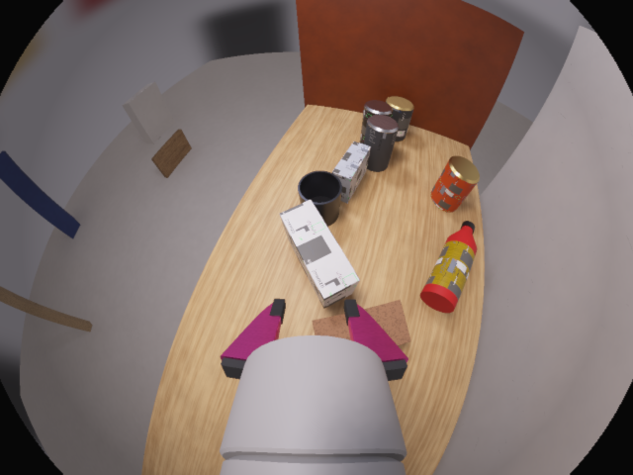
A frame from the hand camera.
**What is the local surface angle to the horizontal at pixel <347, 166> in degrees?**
0

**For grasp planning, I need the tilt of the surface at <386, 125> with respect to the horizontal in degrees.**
1

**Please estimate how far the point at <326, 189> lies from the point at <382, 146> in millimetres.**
146

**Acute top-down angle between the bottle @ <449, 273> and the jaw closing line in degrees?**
52

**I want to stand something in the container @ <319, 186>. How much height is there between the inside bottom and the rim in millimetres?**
71

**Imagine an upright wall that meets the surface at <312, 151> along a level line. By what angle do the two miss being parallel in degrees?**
90

